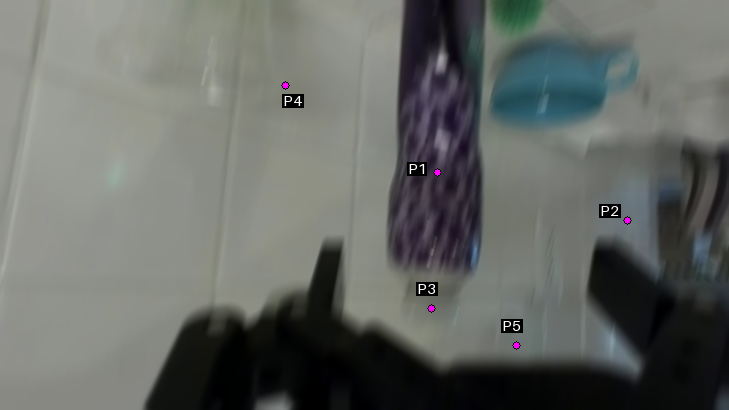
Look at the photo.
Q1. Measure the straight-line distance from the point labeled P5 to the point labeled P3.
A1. roughly 14.6 in

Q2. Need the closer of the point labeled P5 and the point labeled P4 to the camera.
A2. the point labeled P4

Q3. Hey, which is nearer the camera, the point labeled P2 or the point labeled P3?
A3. the point labeled P3

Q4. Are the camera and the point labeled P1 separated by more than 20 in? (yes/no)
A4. no

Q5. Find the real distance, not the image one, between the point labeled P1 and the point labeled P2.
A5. roughly 28.7 in

